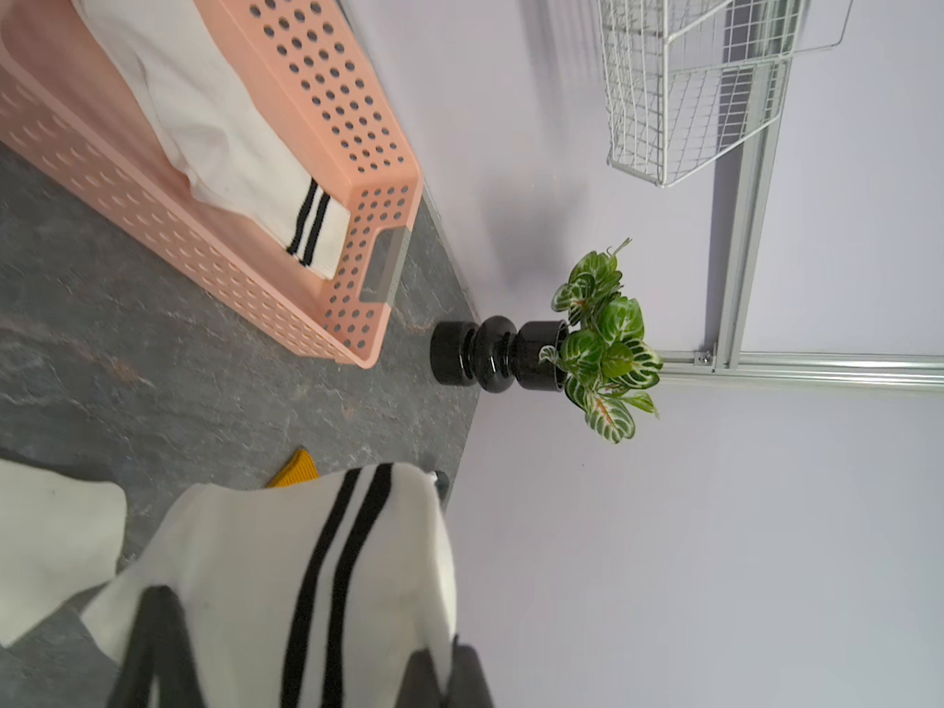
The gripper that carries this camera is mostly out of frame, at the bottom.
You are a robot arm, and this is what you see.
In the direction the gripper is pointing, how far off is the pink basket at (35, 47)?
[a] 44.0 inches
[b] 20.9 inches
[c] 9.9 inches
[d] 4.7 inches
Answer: [c]
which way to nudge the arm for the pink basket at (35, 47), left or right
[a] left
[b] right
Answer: [a]
